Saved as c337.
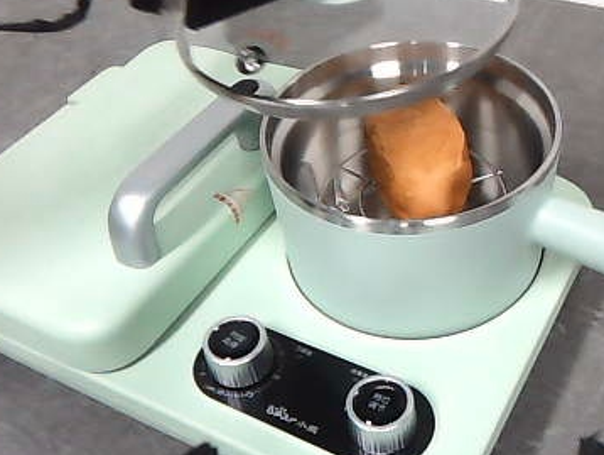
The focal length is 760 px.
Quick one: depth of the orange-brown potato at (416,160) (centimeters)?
38.5

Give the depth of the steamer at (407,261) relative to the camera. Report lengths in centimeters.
35.9

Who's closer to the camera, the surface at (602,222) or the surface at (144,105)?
surface at (602,222)

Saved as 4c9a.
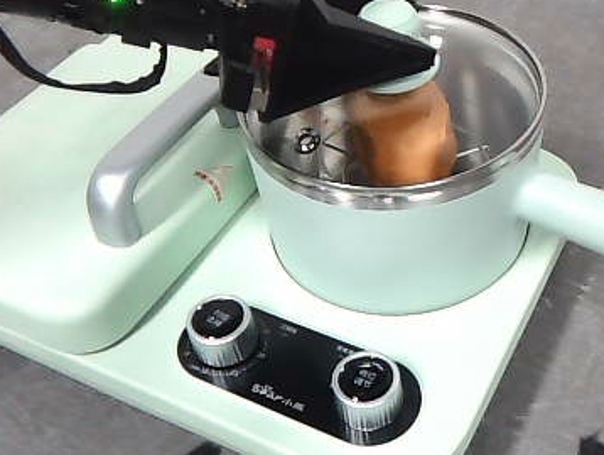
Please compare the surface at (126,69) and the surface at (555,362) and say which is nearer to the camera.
surface at (555,362)

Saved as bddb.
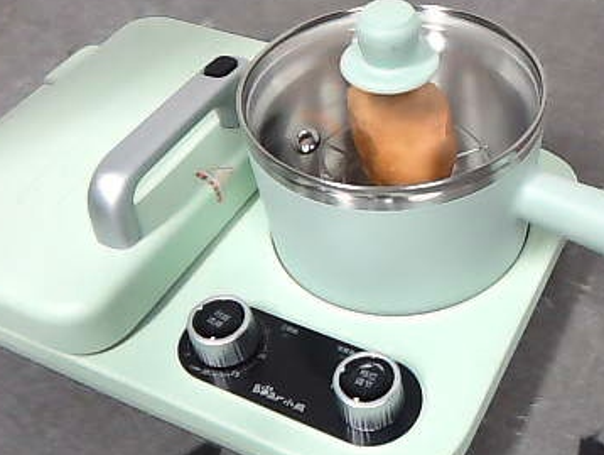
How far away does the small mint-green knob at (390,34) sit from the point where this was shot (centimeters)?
36.0

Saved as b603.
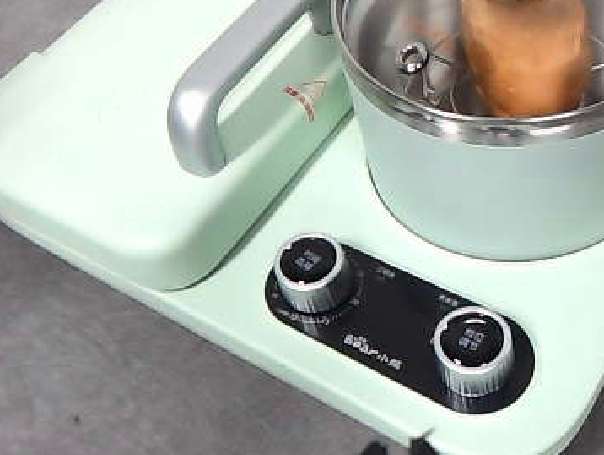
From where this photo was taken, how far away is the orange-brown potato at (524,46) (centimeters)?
31.6

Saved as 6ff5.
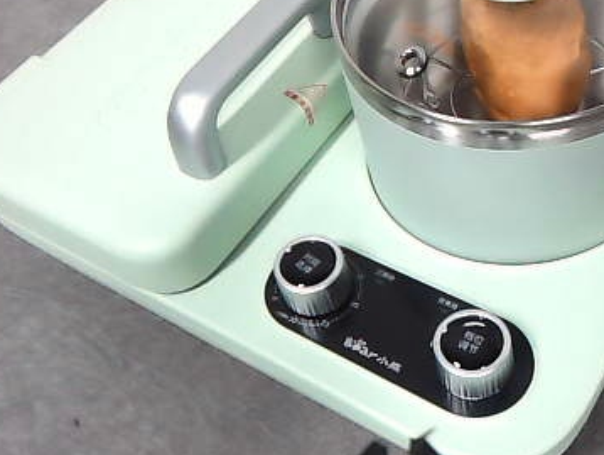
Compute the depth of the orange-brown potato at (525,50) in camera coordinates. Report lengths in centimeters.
31.6

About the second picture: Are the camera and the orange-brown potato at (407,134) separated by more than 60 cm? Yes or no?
No

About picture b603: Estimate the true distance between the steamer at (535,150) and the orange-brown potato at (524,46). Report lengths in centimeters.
5.5

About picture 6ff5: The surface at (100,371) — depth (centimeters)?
42.9

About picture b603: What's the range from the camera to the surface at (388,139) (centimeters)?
32.8

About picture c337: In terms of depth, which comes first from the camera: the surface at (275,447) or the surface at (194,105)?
surface at (275,447)

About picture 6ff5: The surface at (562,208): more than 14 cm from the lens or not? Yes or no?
Yes

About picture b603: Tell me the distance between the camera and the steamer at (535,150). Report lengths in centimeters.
28.7

